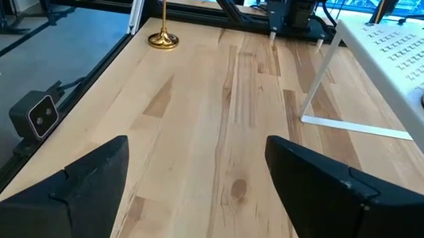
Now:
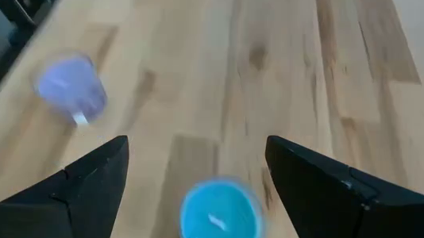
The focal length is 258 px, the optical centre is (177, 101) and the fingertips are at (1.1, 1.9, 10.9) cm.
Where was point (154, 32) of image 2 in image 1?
[148, 157]
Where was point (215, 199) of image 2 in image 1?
out of view
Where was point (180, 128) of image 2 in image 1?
out of view
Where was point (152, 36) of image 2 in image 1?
[145, 161]
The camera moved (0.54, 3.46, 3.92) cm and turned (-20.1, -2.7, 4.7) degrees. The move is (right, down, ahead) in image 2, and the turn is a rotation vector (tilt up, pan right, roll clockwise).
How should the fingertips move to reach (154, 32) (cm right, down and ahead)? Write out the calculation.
In image 1: (148, 157)
Lens distortion: small
Without the rotation = (148, 157) rotated by (20.1, 2.7, -4.7) degrees = (162, 67)
Shift in y = 67 - 32 = 35 px
Pixels from centre = 67 - 101 = -34 px
Depth = (focal length * move down - pixels from centre * move ahead) / shift = (258 * 3.46 - (-34) * 3.92) / 35 = (892.68 - (-133.28)) / 35 = 1025.96 / 35 = 29.3 cm
Right of the camera = (x - centre x) * depth / focal length = (154 - 177) * 29.3 / 258 = -2.6 cm
Down from the camera = (y - centre y) * depth / focal length = (32 - 101) * 29.3 / 258 = -7.8 cm
From the fingertips = (right, down, depth) - fingertips = (-2.6, -7.8, 29.3) - (1.1, 1.9, 10.9) = (-3.7, -9.7, 18.4) cm
Would closing now pinch that exact spot? no
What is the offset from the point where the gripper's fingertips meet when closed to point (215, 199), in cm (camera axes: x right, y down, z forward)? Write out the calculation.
In image 1: out of view, so can't triangulate
Estimated depth: about 16.1 cm
Right of the camera = (x - centre x) * depth / focal length = (215 - 177) * 16.1 / 258 = 2.4 cm
Down from the camera = (y - centre y) * depth / focal length = (199 - 101) * 16.1 / 258 = 6.1 cm
From the fingertips = (right, down, depth) - fingertips = (2.4, 6.1, 16.1) - (1.1, 1.9, 10.9) = (1.3, 4.2, 5.2) cm
Would closing now pinch that exact spot? no
